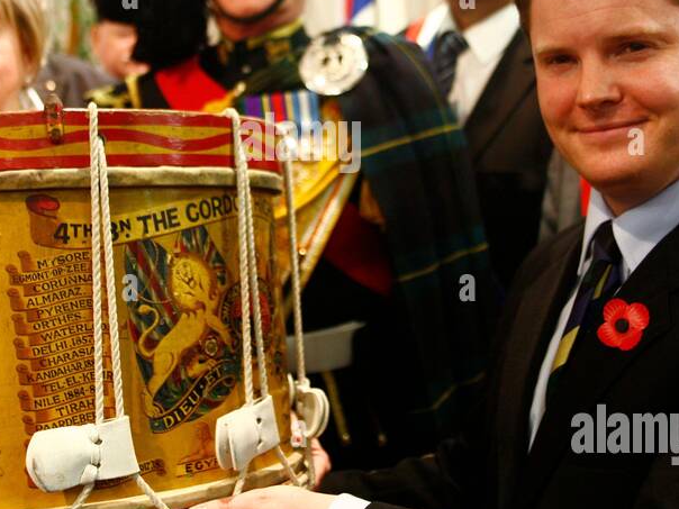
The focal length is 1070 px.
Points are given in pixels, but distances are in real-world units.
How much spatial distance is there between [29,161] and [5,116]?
59 mm

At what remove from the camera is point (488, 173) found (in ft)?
8.77

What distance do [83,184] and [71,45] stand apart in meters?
6.18

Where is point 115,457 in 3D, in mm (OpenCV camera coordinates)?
(-260, 235, 1245)

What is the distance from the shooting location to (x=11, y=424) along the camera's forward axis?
48.8 inches

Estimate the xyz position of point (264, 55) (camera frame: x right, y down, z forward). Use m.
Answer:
(-0.17, -0.45, 2.38)

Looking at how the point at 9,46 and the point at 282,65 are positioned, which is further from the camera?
the point at 282,65

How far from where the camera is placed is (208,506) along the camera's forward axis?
1313 mm

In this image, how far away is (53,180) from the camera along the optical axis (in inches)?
48.4

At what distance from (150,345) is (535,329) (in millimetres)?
682

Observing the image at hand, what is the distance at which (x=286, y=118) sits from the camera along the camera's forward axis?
7.59ft

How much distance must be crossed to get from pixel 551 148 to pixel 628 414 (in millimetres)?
1313

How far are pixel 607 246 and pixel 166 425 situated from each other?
72 centimetres

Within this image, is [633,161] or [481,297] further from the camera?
[481,297]

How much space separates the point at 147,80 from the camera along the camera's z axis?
2.57 meters

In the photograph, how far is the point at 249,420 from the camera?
1370 mm

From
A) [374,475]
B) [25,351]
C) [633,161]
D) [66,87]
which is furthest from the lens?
[66,87]

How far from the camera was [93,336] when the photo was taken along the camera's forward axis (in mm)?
1246

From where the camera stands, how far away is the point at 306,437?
155cm

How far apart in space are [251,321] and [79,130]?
34 cm

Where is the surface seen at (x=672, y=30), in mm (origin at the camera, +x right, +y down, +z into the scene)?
(457, -308, 1472)

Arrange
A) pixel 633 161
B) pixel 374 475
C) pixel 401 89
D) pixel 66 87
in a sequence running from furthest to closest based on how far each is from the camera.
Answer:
1. pixel 66 87
2. pixel 401 89
3. pixel 374 475
4. pixel 633 161
